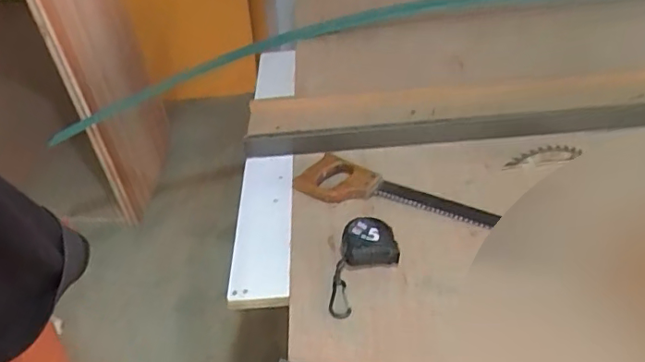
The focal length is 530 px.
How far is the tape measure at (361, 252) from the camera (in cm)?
69.6
